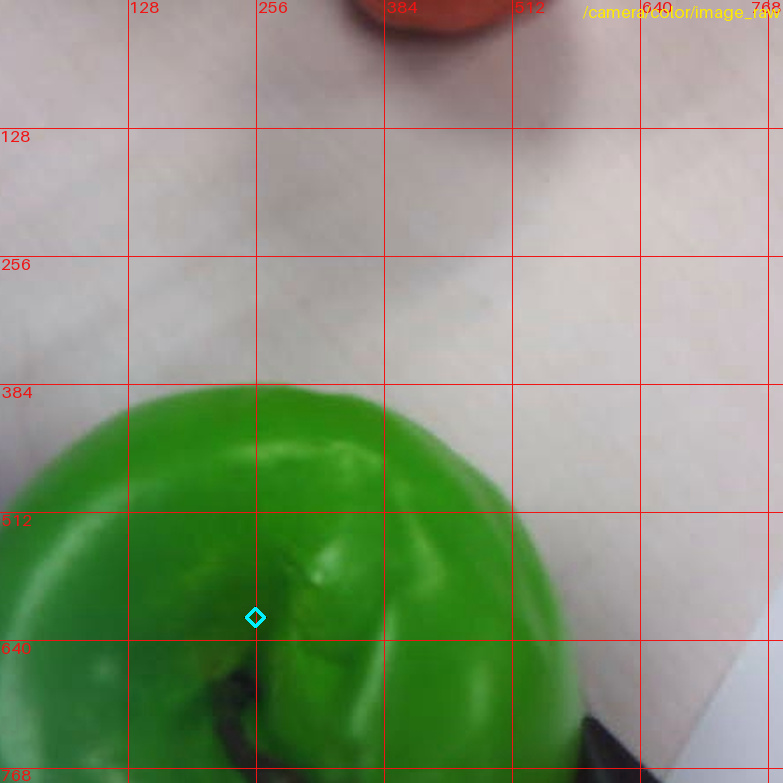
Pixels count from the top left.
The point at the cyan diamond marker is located 18 millimeters from the end effector's fingertips.
